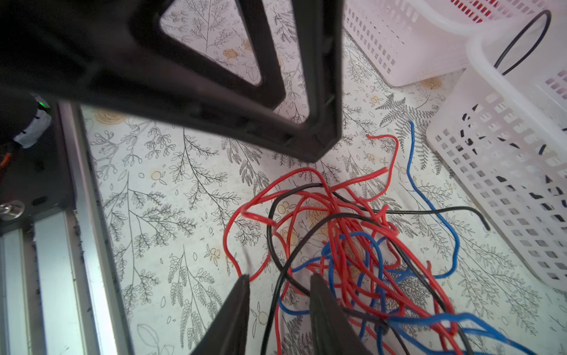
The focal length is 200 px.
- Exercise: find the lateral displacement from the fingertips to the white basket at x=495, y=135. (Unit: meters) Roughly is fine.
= right 0.20
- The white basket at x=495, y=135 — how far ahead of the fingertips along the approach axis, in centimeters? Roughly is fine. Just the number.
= 11
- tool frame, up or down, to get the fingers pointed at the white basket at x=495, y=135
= up
